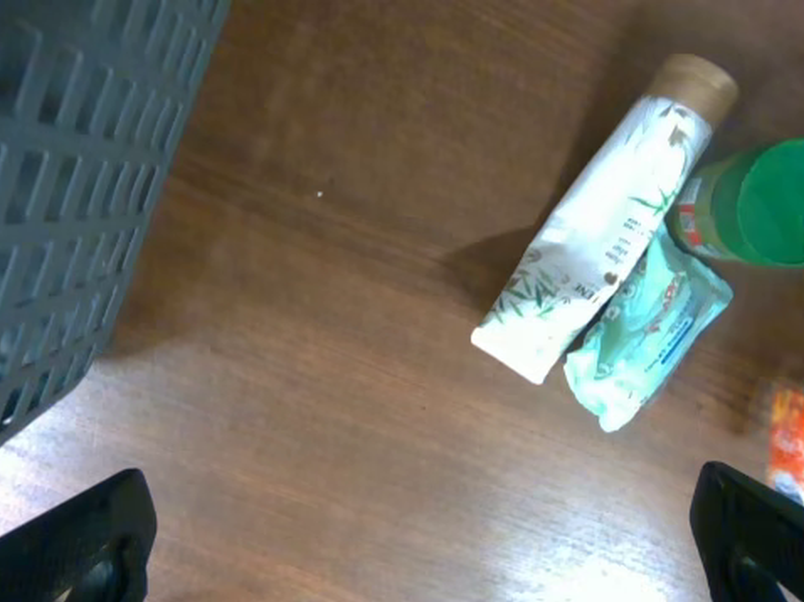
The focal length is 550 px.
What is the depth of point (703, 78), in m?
0.303
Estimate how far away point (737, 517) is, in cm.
8.2
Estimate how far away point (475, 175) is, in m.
0.354
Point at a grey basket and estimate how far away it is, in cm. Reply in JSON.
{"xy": [42, 86], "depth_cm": 17.6}
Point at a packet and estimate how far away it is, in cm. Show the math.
Pixel: (670, 300)
Edge pixels: (582, 403), (697, 260)
Span in the image = sqrt((697 - 582)^2 + (403 - 260)^2) = 184 px
True span: about 11.8 cm
Depth = focal length * true span / span in the image = 550 * 11.8 / 184 = 35.3 cm
